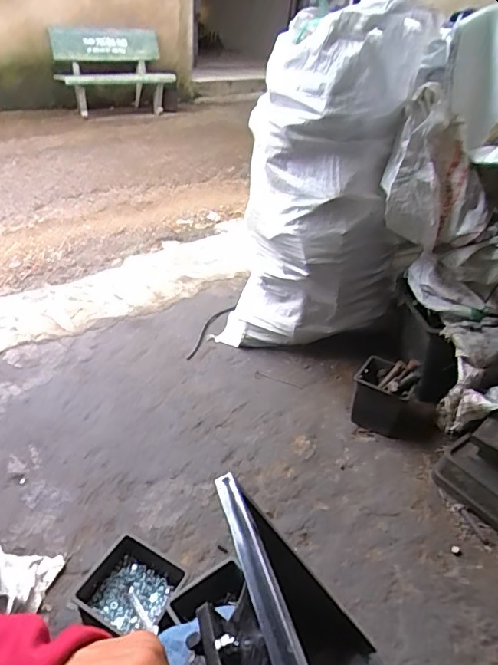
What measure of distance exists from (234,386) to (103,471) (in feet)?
1.33

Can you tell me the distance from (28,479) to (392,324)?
102.0cm

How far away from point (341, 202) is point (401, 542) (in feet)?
2.45

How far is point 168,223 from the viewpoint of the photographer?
8.659 feet

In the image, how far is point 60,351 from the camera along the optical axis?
4.598ft

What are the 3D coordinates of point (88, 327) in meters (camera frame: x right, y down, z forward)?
(-0.491, -0.014, 1.515)

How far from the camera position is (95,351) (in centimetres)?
139.8

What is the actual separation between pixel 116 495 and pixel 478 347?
861 mm

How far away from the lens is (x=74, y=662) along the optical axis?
23.7cm

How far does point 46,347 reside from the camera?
1404 millimetres

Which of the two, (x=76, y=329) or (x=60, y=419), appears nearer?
(x=60, y=419)

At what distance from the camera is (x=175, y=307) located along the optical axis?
5.324 ft

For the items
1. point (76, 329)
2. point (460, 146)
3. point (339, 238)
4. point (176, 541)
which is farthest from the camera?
point (76, 329)

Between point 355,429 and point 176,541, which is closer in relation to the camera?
point 176,541

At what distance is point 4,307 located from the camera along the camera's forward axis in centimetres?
170.7

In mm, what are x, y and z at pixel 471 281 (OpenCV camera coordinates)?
(516, -119, 1163)

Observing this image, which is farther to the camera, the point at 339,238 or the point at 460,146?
the point at 339,238

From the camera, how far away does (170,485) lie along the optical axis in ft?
3.41

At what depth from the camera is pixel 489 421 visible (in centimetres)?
108.0

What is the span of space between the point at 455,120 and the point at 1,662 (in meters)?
1.19

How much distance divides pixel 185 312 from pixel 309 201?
57.7cm

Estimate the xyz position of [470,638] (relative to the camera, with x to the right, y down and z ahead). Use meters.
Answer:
(0.370, 0.513, 0.844)

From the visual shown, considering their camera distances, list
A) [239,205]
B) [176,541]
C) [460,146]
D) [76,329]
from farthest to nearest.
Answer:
1. [239,205]
2. [76,329]
3. [460,146]
4. [176,541]
